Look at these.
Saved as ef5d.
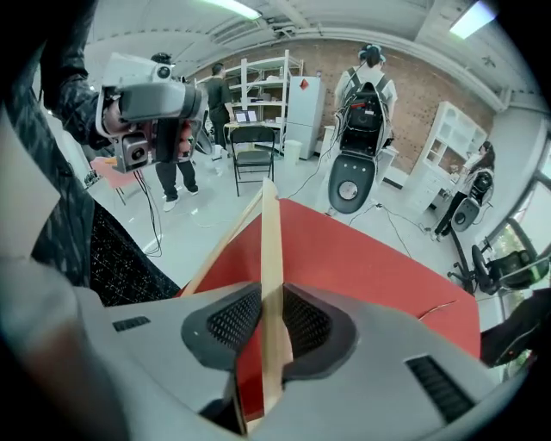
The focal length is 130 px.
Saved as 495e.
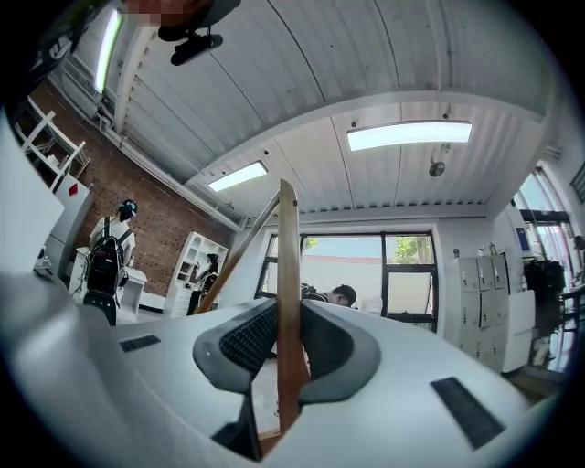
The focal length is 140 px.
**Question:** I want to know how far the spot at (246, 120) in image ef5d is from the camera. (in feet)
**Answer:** About 5.8 ft.

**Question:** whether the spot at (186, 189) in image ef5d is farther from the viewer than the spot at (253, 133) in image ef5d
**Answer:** Yep.

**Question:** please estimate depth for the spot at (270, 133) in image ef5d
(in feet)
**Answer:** I'd estimate 4.0 ft.

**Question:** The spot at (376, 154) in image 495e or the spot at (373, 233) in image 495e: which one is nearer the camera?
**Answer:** Should be the spot at (376, 154) in image 495e.

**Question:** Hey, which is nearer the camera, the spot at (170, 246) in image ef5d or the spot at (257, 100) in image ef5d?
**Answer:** Closer: the spot at (170, 246) in image ef5d

